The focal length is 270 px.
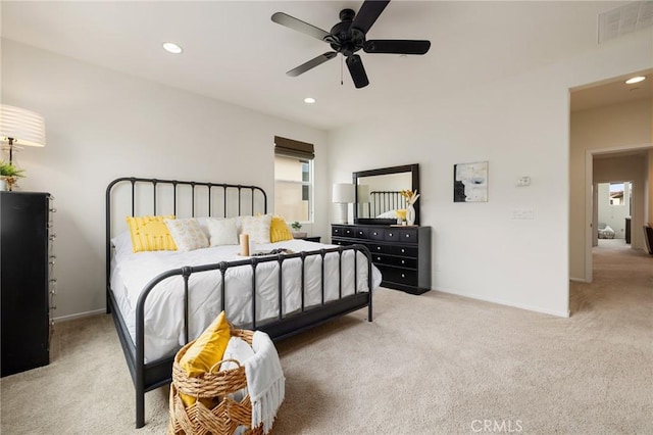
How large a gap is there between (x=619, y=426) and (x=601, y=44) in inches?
127

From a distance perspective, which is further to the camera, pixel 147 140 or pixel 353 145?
pixel 353 145

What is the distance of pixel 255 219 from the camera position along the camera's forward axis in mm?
3570

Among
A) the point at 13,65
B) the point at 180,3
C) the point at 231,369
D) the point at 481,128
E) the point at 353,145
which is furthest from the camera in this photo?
the point at 353,145

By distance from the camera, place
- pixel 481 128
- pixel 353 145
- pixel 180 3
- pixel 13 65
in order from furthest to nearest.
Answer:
1. pixel 353 145
2. pixel 481 128
3. pixel 13 65
4. pixel 180 3

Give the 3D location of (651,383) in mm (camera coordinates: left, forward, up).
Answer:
(-2170, 1826, -1107)

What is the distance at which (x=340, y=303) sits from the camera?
8.36 feet

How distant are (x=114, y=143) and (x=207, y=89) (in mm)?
1296

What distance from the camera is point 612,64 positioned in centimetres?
274

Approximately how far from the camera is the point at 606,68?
9.09 ft

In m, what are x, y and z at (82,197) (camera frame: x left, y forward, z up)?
(2.62, 2.94, 0.21)

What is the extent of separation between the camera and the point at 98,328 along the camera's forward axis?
8.83 feet

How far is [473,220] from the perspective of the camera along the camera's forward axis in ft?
12.1

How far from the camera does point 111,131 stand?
311cm

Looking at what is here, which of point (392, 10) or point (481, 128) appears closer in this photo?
point (392, 10)

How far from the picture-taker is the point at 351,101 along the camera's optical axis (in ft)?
13.4

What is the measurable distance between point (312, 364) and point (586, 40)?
3.83m

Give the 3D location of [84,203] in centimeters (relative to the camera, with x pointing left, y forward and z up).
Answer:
(261, 295, 15)

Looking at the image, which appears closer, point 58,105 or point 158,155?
point 58,105

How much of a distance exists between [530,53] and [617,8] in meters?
0.70

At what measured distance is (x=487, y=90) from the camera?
356cm

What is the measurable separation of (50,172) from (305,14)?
293 centimetres

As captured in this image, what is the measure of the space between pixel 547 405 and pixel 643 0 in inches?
118
